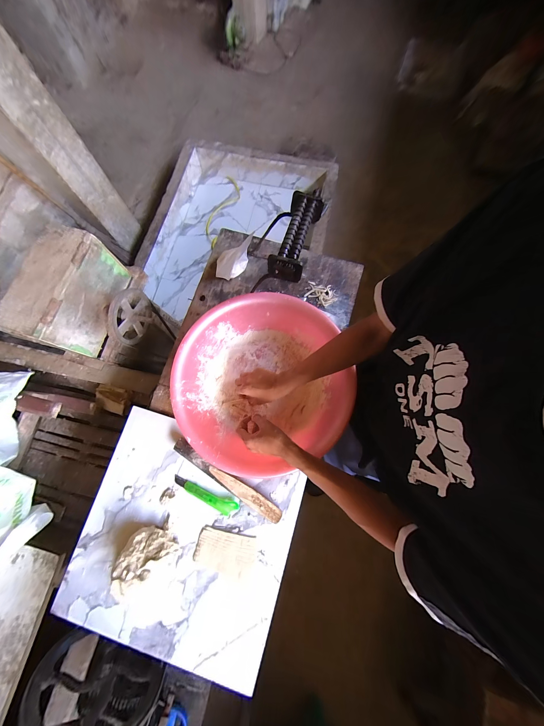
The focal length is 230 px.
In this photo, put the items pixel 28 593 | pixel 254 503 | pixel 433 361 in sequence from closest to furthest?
pixel 433 361, pixel 254 503, pixel 28 593

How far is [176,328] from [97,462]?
0.689 meters

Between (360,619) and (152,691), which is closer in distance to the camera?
(152,691)

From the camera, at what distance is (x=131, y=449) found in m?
0.604

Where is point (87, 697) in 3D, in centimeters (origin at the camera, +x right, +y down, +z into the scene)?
(-40.0, 72.2, 50.0)

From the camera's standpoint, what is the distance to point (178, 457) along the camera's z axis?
1.950ft

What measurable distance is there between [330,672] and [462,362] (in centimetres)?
188.0

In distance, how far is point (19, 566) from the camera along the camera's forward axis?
2.440 feet

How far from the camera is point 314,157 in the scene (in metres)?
1.677

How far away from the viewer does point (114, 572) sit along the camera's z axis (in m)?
0.483

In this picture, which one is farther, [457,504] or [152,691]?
[152,691]

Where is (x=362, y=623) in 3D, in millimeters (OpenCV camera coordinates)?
(545, 1566, 1391)

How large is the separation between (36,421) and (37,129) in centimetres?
126.6

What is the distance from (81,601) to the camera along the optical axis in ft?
1.788

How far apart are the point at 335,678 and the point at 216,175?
3.284 metres

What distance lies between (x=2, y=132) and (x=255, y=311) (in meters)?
1.462

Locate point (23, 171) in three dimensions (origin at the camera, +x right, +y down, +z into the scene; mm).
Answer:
(-1234, -948, 1147)

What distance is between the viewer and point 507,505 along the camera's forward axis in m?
0.197

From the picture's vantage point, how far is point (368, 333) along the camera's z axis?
0.412 meters

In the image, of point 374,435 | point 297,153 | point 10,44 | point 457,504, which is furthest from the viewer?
point 297,153

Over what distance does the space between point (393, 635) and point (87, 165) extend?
10.426 feet

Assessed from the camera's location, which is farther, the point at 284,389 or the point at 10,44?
the point at 10,44

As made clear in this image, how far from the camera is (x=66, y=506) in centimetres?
92.7
